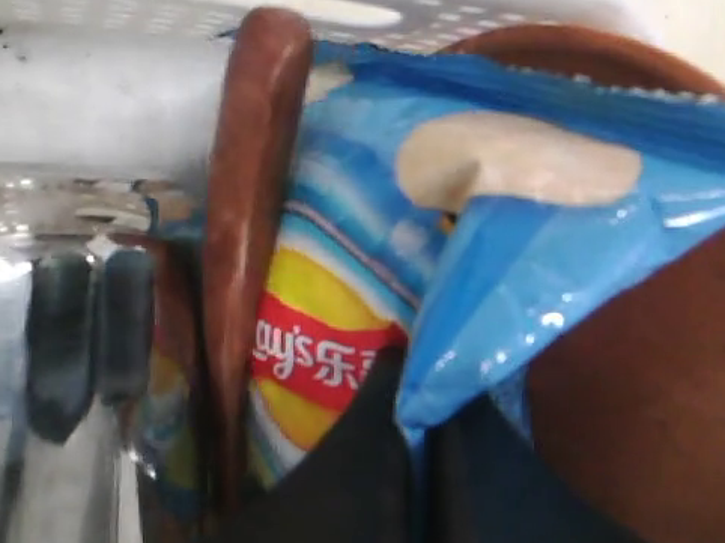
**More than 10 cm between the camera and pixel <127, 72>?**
Yes

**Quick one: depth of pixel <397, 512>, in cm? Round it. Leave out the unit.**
7

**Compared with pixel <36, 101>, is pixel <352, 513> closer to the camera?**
Yes

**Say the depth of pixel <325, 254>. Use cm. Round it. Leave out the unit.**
12

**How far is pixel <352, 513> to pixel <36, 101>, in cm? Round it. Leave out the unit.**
15

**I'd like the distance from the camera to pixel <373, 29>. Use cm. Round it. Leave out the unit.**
21

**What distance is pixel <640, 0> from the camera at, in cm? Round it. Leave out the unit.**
25

